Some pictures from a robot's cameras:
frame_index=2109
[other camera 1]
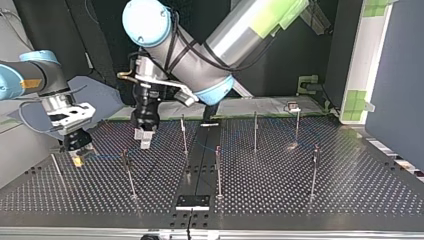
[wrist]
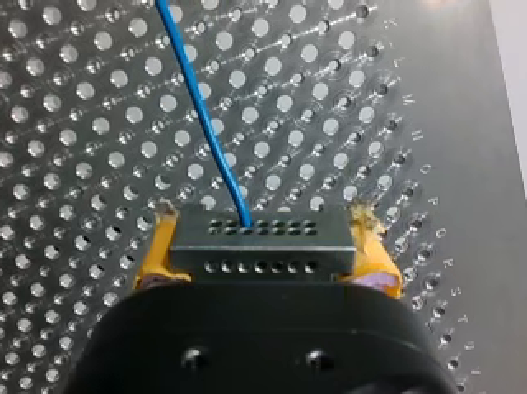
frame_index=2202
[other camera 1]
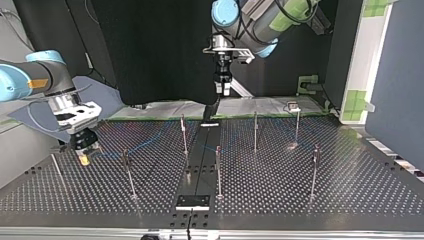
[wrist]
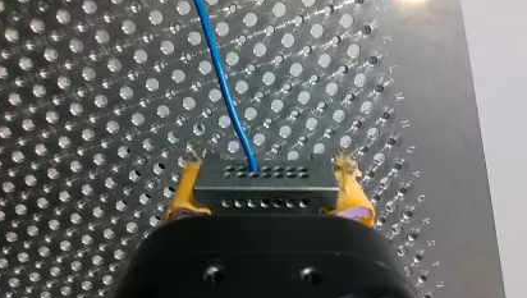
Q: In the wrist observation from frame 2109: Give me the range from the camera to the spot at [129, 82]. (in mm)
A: 272mm
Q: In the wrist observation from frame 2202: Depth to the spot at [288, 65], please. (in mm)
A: 272mm
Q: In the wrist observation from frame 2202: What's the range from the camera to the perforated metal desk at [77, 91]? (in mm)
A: 281mm
